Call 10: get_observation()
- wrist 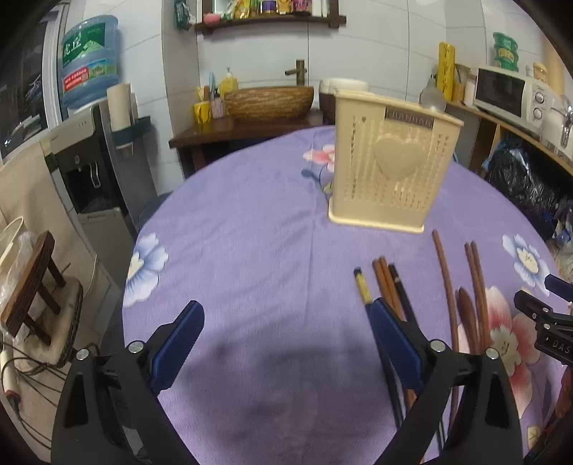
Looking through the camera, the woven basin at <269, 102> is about six hundred seventy-five millimetres away.
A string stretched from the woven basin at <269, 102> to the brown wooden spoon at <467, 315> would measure eight hundred ten millimetres.
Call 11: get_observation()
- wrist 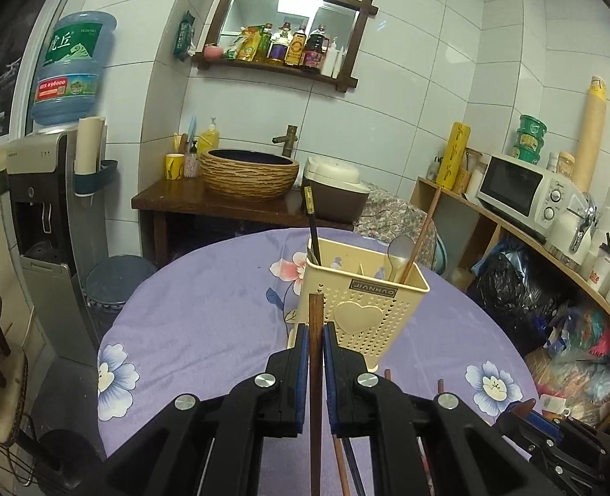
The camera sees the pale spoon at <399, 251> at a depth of three hundred fourteen millimetres.
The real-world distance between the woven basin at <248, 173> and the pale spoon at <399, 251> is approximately six hundred twenty-five millimetres.
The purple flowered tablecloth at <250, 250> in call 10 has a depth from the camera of two hundred thirty-five millimetres.
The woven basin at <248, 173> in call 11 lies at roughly eight hundred two millimetres from the camera.
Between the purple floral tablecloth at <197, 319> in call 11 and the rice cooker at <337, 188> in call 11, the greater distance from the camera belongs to the rice cooker.
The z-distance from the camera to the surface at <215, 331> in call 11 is three hundred forty millimetres.
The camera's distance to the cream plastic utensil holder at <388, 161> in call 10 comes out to two hundred one millimetres.
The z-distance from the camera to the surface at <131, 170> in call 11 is seven hundred forty-four millimetres.
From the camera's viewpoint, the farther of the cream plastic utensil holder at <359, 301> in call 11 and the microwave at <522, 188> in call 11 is the microwave.
